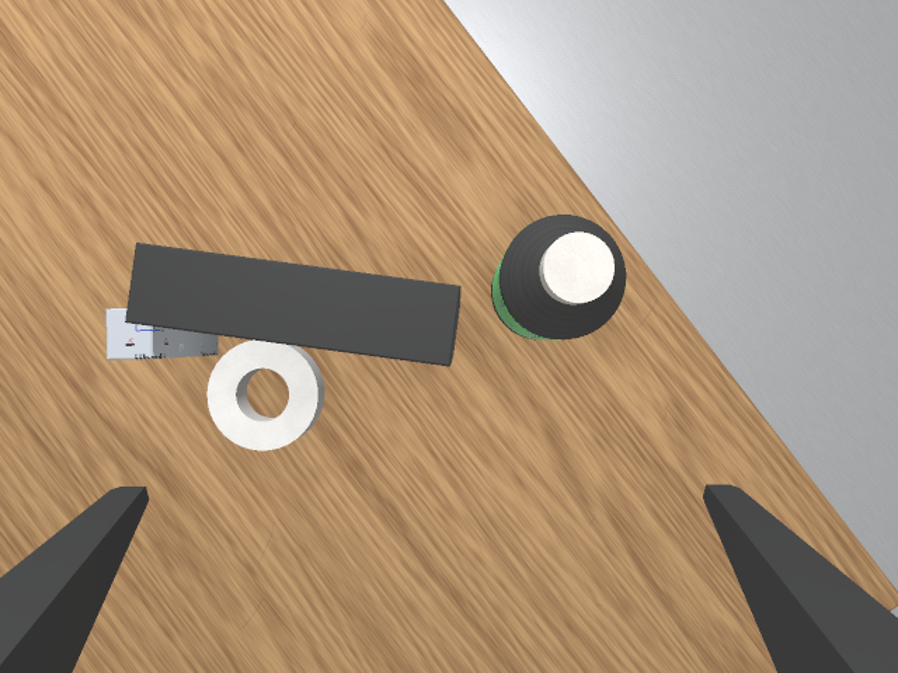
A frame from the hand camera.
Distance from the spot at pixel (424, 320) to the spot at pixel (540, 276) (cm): 7
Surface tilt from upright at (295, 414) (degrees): 90
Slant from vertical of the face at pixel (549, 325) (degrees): 34
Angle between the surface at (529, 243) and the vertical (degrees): 34
